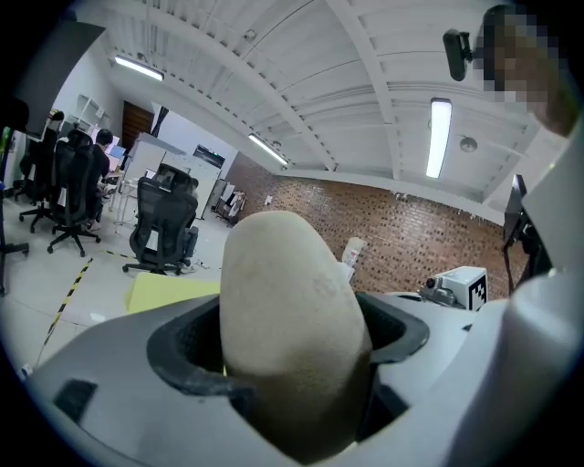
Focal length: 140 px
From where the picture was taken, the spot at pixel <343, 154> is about 266.3 cm away.
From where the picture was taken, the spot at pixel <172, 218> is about 89.2 cm away.
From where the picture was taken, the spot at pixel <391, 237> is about 207.4 cm away.
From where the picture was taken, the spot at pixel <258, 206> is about 474.6 cm away.
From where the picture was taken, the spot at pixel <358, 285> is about 224.1 cm away.
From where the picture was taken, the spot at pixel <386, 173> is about 236.4 cm away.
